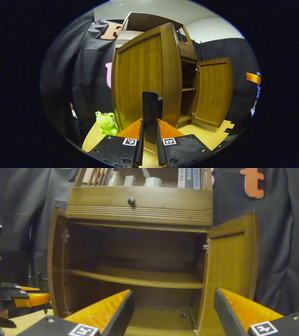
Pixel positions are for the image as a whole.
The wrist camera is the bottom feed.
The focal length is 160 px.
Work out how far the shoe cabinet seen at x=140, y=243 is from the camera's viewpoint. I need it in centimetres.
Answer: Somewhere near 89.2 centimetres.
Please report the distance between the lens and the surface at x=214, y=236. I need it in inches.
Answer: Roughly 16.6 inches from the viewpoint.
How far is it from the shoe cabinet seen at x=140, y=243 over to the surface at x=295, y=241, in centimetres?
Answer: Just about 102.5 centimetres.
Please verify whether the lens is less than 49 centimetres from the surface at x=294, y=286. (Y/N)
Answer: N
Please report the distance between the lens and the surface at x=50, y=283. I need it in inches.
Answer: About 17.1 inches.
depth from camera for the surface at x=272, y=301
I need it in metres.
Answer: It's 0.813 metres away.
